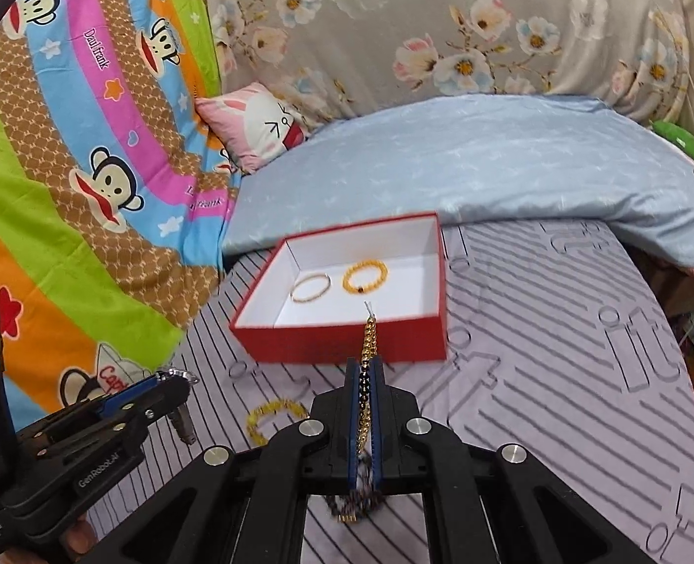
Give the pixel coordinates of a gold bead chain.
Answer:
(369, 336)

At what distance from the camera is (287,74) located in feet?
3.274

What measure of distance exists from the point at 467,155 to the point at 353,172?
25.4 centimetres

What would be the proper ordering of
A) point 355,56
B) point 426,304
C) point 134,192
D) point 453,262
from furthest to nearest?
point 355,56 > point 134,192 > point 453,262 > point 426,304

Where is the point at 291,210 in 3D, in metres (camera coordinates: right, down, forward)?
(-0.112, -0.141, 0.593)

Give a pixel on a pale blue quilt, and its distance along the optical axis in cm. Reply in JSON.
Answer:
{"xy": [487, 168], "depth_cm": 50.9}

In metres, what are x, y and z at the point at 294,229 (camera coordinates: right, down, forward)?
(-0.093, -0.092, 0.527)

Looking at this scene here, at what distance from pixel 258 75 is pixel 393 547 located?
1.417 m

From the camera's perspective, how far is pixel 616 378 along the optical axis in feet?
0.617

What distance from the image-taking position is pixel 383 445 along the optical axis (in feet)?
0.236

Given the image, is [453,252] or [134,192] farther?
[134,192]

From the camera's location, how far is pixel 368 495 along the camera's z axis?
198 mm

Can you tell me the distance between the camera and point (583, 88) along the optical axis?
69.5cm

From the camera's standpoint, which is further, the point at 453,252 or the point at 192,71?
the point at 192,71

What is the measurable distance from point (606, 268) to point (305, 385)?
0.397 meters

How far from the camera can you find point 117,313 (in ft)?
1.297

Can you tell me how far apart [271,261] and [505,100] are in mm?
1001

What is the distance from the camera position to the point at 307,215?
554 millimetres

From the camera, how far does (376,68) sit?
93.6 centimetres

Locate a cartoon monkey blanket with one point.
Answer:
(92, 158)
